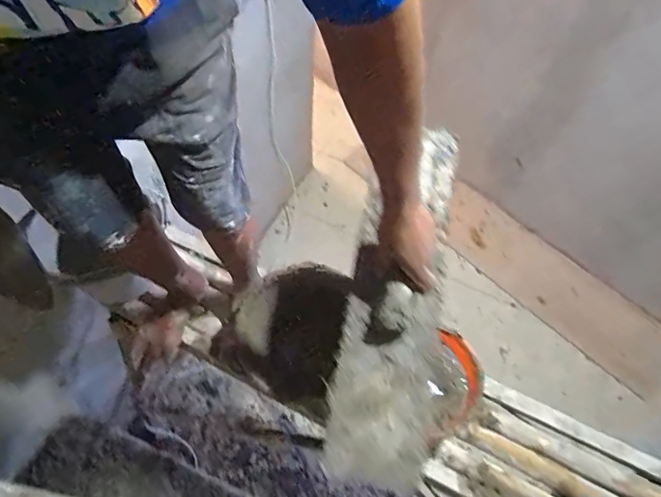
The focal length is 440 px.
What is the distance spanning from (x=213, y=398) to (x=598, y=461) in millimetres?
1811

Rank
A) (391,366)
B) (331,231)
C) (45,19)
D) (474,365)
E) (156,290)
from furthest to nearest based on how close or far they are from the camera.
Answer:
(331,231)
(156,290)
(474,365)
(391,366)
(45,19)

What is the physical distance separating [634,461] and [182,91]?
1.230 metres

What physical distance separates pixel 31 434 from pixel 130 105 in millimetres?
1346

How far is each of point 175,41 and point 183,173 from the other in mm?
183

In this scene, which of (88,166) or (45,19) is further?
(88,166)

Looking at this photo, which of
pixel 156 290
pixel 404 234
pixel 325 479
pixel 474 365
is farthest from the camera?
pixel 325 479

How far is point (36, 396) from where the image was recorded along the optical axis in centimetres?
137.3

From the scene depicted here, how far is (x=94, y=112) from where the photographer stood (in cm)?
56.0

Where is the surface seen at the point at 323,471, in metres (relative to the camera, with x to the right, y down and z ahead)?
(-0.032, 1.109, 2.195)

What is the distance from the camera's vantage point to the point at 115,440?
1622mm

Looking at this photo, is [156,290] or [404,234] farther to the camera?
[156,290]

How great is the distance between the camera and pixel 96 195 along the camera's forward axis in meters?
0.647

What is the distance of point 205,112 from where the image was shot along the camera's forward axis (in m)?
0.591

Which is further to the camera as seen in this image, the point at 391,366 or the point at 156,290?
the point at 156,290

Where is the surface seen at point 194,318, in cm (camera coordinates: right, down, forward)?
(-35.0, 18.1, 113.6)

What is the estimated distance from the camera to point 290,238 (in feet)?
9.546

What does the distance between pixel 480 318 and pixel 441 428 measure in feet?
6.166

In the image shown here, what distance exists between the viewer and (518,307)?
8.890 ft

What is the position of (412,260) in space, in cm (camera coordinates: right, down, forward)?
(11.2, 1.7, 60.2)

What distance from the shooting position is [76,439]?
156.9cm

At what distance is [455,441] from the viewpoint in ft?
3.337

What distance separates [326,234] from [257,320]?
1.948 meters
